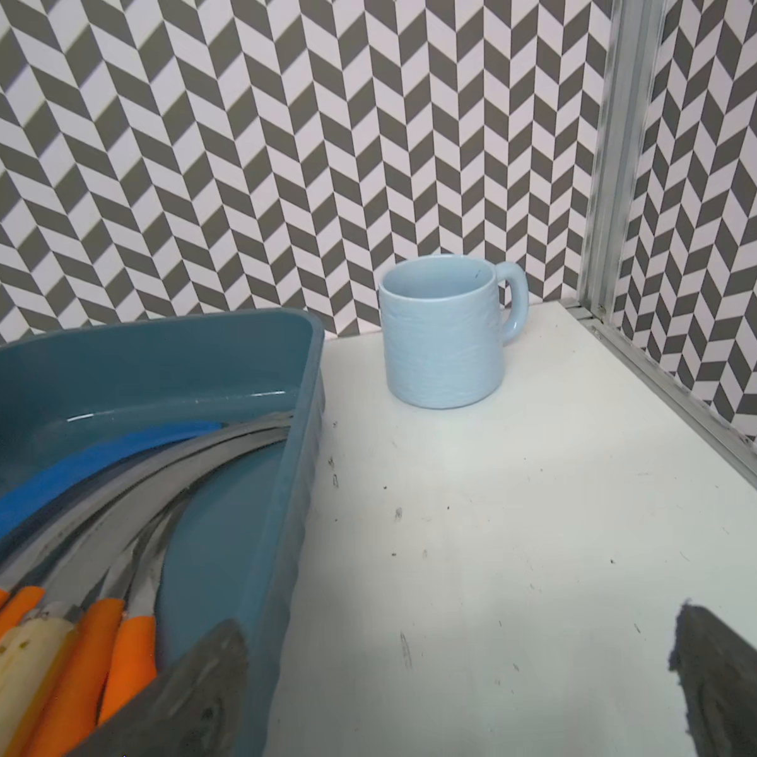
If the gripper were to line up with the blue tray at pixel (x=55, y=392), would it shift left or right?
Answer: The answer is left.
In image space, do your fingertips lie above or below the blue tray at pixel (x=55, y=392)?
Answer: In the shot, the fingertips are below the blue tray at pixel (x=55, y=392).
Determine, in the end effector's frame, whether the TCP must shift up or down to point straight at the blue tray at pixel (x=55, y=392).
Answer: Move the gripper down.
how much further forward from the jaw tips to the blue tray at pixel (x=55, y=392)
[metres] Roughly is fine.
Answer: It's 0.22 metres.
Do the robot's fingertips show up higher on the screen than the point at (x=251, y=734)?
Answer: Yes.
